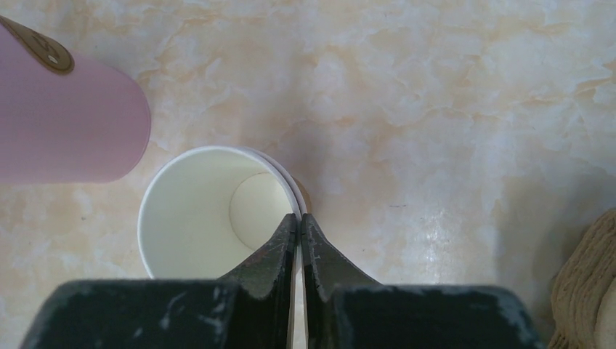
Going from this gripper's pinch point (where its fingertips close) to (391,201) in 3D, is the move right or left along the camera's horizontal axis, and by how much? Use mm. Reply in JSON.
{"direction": "right", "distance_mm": 69}

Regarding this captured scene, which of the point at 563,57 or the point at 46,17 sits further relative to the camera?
the point at 46,17

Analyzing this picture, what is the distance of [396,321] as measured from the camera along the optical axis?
32mm

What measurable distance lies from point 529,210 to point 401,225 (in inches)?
3.69

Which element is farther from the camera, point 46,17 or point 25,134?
point 46,17

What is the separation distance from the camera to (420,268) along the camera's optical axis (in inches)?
9.55

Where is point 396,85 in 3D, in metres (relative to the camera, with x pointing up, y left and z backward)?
(0.071, -0.069, -0.245)

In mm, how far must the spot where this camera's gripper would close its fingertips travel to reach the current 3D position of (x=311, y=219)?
17

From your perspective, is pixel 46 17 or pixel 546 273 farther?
pixel 46 17

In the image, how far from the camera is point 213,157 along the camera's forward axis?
0.170 metres

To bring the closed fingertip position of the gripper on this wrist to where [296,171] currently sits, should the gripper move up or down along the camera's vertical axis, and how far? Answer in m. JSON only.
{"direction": "up", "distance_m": 0.025}

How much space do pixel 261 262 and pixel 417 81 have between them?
0.207 meters

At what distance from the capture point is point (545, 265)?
0.229 metres

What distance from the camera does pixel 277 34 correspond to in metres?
0.260

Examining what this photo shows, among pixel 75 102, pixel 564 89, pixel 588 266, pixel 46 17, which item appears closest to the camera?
pixel 588 266

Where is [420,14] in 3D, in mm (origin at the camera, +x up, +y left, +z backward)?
(125, -87, -242)

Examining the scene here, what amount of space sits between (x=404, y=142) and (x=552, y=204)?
4.57 inches

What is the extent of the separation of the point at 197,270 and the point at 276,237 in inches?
3.85

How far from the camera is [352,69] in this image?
25.0cm

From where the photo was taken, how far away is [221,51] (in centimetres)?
26.7

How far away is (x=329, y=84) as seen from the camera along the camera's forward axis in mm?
253

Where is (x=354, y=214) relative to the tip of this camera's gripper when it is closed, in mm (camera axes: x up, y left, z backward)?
(-10, -41, -101)

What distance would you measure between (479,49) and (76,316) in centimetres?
27.8

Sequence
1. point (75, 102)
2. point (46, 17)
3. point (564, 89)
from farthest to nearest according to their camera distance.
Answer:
1. point (46, 17)
2. point (564, 89)
3. point (75, 102)

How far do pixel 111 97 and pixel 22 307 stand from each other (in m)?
0.233

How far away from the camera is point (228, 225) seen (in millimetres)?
229

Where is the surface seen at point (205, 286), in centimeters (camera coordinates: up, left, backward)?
(-1.2, 1.1, -3.4)
